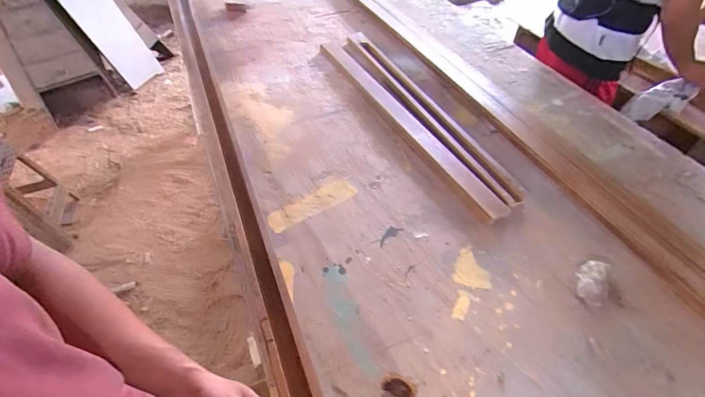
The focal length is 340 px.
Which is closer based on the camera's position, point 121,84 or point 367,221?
point 367,221

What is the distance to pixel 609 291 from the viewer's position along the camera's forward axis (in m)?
0.680

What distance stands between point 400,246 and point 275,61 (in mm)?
833

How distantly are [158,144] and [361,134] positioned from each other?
5.111 ft

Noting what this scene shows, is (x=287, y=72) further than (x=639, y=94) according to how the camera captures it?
No

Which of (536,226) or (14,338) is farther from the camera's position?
(536,226)

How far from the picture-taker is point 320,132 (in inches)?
40.03

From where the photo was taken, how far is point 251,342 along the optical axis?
1.342 m

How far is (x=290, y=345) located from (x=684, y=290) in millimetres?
788

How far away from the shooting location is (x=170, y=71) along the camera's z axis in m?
2.362

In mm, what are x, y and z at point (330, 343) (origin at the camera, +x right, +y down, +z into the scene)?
(-40, 262, 626)

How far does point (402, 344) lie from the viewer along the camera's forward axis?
24.62 inches

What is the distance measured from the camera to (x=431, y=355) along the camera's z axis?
615 millimetres

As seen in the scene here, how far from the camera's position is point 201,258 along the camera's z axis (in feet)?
5.209

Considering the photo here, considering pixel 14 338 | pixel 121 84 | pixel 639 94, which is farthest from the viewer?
pixel 121 84

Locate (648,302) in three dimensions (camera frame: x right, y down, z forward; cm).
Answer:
(57.9, 20.4, 67.4)

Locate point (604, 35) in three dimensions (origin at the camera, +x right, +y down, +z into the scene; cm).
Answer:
(85.1, -55.1, 116.5)

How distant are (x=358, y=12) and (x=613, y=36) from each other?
3.073 feet

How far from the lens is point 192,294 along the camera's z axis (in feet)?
4.905

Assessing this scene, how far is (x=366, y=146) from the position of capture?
3.252 ft

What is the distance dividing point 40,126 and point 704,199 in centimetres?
300.2

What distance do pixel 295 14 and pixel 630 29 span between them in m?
1.242

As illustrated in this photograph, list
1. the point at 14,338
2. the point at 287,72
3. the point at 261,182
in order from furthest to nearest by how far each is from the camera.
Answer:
the point at 287,72 → the point at 261,182 → the point at 14,338
